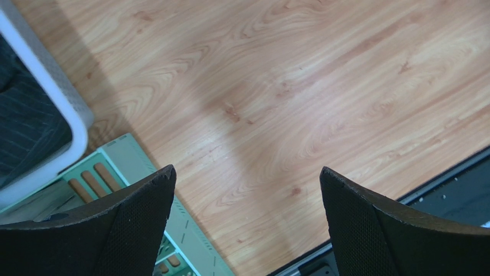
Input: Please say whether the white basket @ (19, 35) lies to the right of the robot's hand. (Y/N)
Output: N
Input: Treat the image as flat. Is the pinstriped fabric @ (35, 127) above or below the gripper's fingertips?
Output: above
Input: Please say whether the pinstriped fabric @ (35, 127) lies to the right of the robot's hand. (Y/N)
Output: N
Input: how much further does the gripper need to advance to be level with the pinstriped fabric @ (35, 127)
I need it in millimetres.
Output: 112 millimetres
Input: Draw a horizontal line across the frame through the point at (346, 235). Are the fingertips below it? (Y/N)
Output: N
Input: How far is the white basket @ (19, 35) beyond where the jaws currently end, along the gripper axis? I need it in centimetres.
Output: 14.9 centimetres
